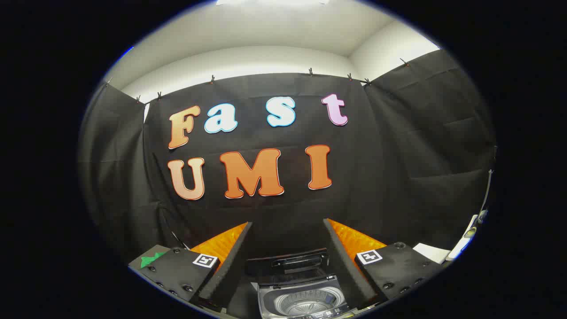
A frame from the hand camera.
### Given 83 cm, is the dark flat lid at <288, 265> nearer the camera than that?
yes

### the camera and pixel <236, 218> more than 40 cm apart?
yes

### Between pixel <316, 138> and the dark flat lid at <288, 265>, how far is it (cm)? Leave out the unit.
84.9

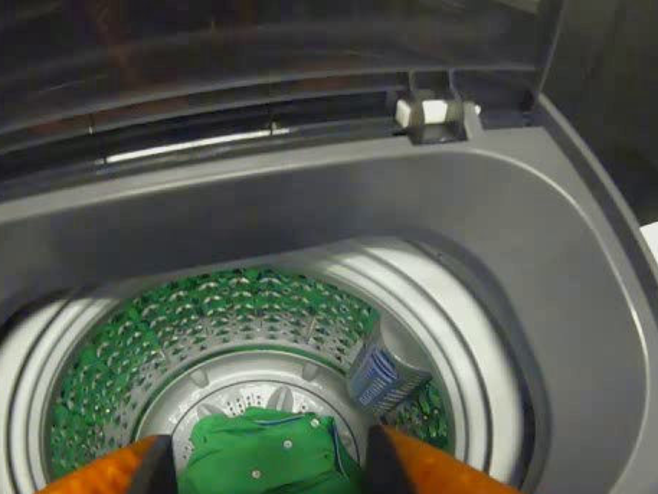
### Given 10 cm, is pixel <385, 91> nearer the camera than that?
no

### the camera and pixel <159, 20> more than 25 cm apart?
no

### Between pixel <159, 20> and pixel <406, 46>, how far is it (cm)? Leave out the unit.
11.2

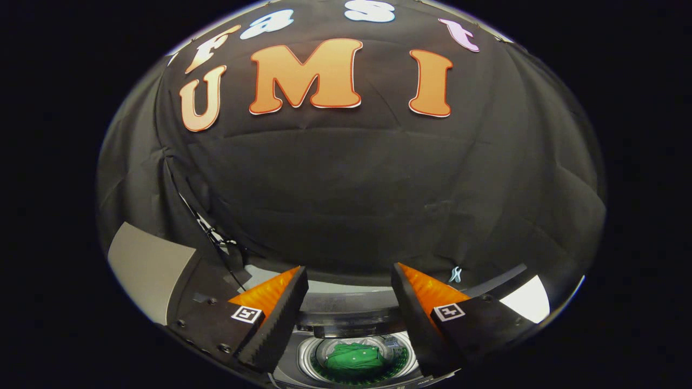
### Given 70 cm, is pixel <373, 282> nearer the camera than that?
no

### the camera and pixel <240, 132> more than 80 cm apart?
no

### Between pixel <240, 132> and pixel <304, 253>, how far is it (cm)? Leave out the unit.
74.2

